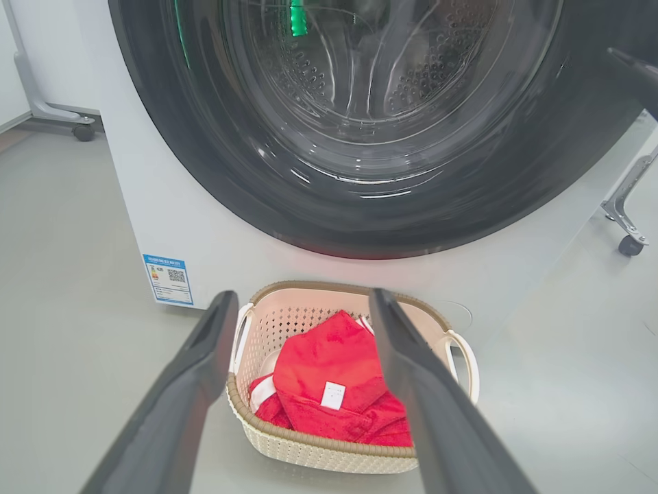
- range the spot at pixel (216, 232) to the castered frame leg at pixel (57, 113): 39 inches
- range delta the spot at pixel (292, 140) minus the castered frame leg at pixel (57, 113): -24 inches
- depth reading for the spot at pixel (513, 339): 31 inches
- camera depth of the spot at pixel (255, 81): 14 inches
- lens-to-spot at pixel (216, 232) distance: 18 inches
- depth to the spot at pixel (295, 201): 16 inches
